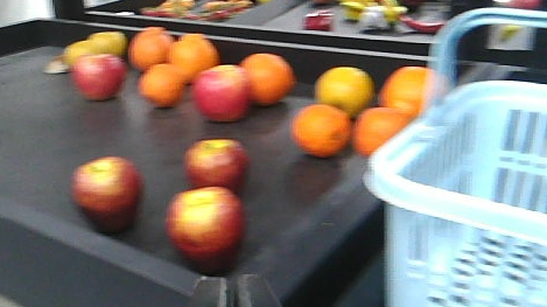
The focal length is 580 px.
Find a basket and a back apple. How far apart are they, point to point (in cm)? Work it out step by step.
Basket: pixel (492, 230), depth ≈ 36.9 cm
Back apple: pixel (216, 164), depth ≈ 65.4 cm
Difference in the image plane ≈ 18.7 cm
Depth difference = 65.4 - 36.9 = 28.5 cm
Distance = √(difference in the image plane² + depth difference²) = √(18.7² + 28.5²) = 34.1 cm
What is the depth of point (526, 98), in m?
0.57
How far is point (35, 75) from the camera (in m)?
1.30
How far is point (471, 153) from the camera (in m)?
0.60
